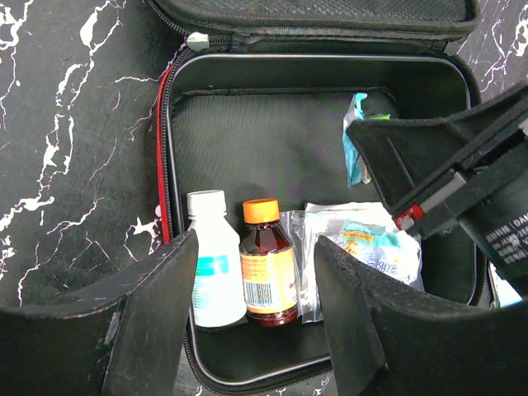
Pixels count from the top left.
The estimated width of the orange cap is 0.7 in.
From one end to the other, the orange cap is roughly 1.1 in.
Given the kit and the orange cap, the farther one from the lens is the orange cap.
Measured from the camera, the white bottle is 9.3 in away.
